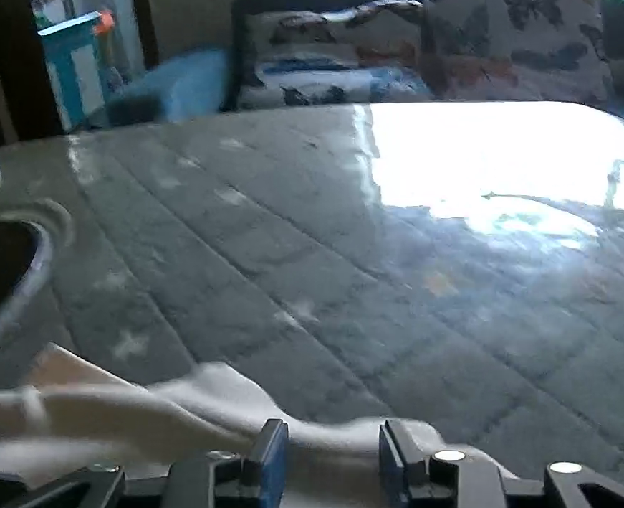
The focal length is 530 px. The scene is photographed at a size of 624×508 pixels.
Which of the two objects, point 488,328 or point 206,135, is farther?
point 206,135

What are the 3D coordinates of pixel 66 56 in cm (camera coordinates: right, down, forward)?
(-161.0, -132.3, 307.2)

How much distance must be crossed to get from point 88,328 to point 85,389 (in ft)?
0.310

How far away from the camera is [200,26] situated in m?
2.054

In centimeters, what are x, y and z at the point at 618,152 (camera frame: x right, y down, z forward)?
(28.5, -10.1, 43.5)

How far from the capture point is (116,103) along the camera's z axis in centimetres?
137.6

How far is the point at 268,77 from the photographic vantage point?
1711 millimetres

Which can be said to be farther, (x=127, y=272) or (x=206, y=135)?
(x=206, y=135)

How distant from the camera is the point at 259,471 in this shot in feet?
0.311

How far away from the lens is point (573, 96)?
165.2cm

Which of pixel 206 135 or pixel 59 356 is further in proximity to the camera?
pixel 206 135

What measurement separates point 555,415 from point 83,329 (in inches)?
10.38

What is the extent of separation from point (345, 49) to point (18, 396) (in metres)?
1.748

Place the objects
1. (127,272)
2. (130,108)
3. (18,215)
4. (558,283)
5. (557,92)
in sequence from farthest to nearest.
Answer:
(557,92) → (130,108) → (18,215) → (127,272) → (558,283)

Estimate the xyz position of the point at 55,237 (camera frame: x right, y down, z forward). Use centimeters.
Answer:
(-21.8, -1.8, 41.6)

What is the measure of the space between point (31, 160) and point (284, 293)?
0.487m

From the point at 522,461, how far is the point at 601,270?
6.04 inches

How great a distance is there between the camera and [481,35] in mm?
1679

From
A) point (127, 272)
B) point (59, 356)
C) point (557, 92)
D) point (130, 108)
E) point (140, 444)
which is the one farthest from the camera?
point (557, 92)

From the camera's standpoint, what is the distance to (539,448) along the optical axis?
0.195 meters

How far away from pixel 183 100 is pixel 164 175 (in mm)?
1055

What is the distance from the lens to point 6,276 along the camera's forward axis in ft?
1.229

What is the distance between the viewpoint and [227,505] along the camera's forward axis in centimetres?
8.7
